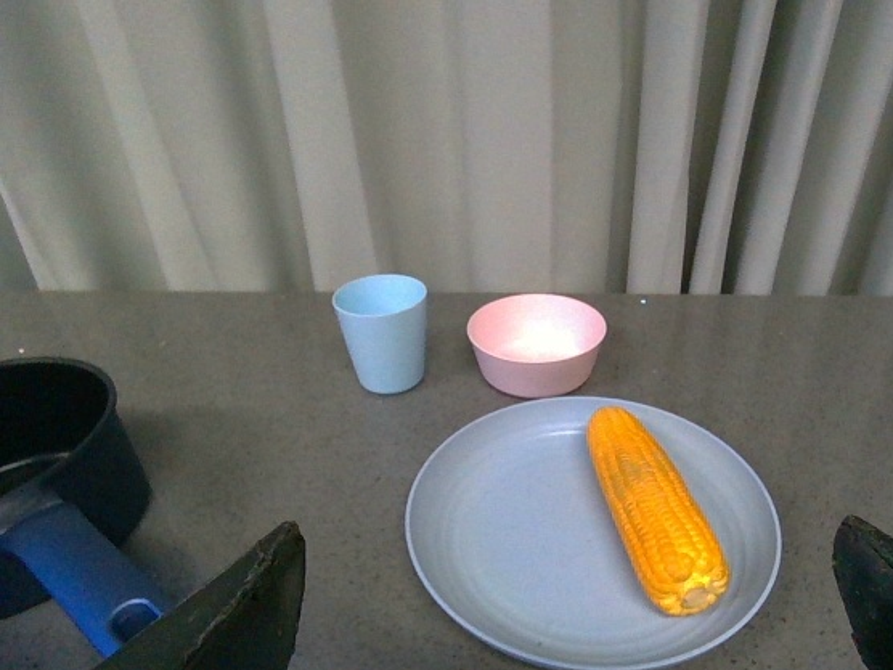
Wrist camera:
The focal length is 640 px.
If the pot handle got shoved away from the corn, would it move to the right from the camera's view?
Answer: No.
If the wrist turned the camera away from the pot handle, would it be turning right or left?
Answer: Right.
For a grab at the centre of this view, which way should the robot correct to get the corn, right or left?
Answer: Right.
